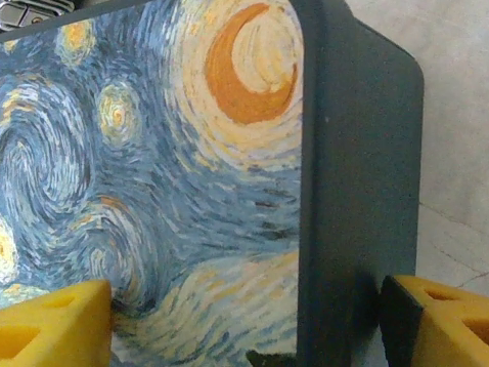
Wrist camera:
What's the left-right and up-down distance between where the gripper is pointing and the silver latch at (13, 6)?
A. 0.114 m right, then 0.049 m down
B. 0.114 m right, then 0.049 m up
C. 0.114 m left, then 0.049 m up
D. 0.114 m left, then 0.049 m down
C
what's the forward distance to the silver latch at (13, 6) from the fingertips along the gripper's axis
A. 0.136 m
B. 0.071 m
A
